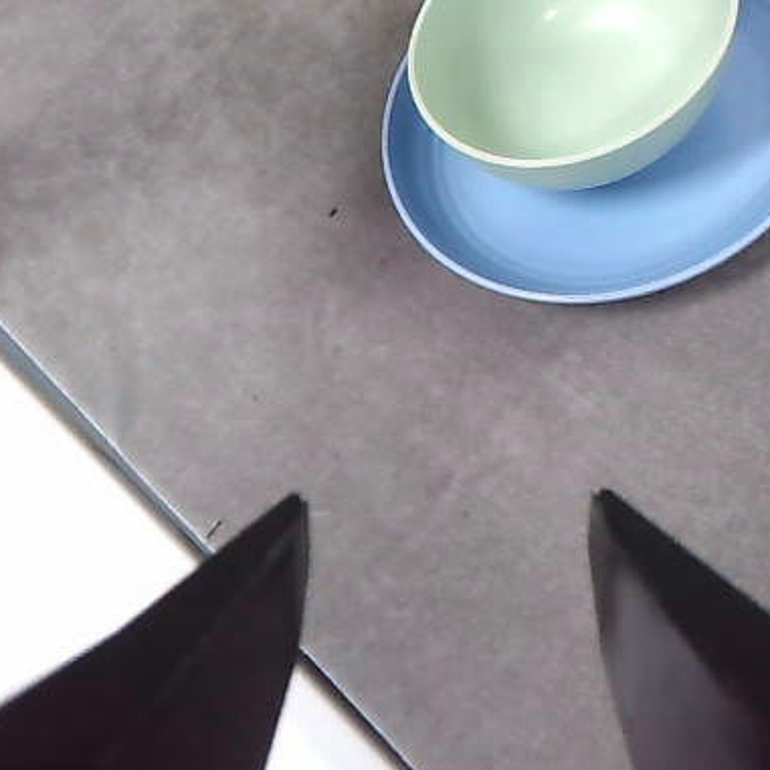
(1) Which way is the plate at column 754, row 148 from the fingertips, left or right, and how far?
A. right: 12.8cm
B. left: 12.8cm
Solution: A
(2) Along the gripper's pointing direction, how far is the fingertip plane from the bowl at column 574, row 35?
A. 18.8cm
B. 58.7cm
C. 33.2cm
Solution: C
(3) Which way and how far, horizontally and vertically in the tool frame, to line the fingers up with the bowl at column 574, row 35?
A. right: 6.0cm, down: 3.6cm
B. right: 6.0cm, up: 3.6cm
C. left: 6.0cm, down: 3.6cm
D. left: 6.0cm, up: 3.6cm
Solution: B
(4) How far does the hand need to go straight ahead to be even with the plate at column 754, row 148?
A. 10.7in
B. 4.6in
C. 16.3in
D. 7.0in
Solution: A
